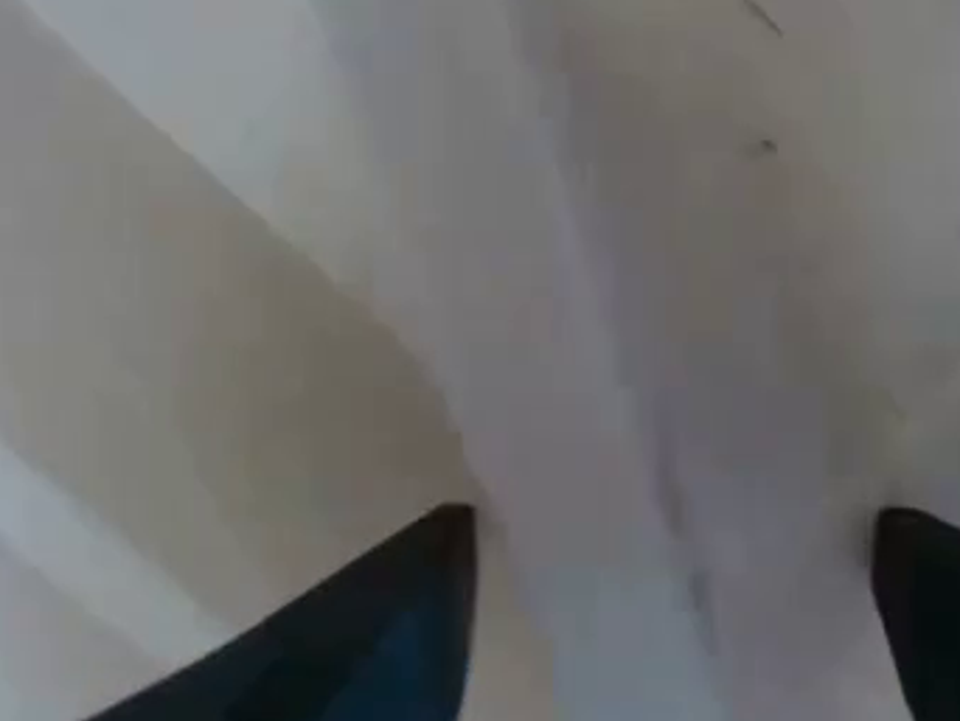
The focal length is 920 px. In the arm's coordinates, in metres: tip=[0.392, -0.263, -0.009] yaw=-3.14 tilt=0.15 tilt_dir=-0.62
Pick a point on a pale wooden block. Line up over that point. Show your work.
Pale wooden block: at (604, 374)
Going straight down, the gripper lands at: (685, 554)
Error right in the picture ≈ -0.009 m
Error up in the picture ≈ 0.022 m
Picture right, in the arm's axes = (cos(yaw), sin(yaw)) = (cos(-3.14), sin(-3.14)) = (-1.000, -0.002)
Picture up, in the arm's axes = (-sin(yaw), cos(yaw)) = (0.002, -1.000)
Move = error right × picture right + error up × picture up = -0.009 × (-1.000, -0.002) + 0.022 × (0.002, -1.000) = (0.009, -0.022) m
Goal = tip + move = (0.392, -0.263) + (0.009, -0.022) = (0.401, -0.285) m
Distance to move = √(0.009² + (-0.022)²) = 0.024 m
Lined up already (within 0.02 m)? 0.024 ≥ 0.02, so no
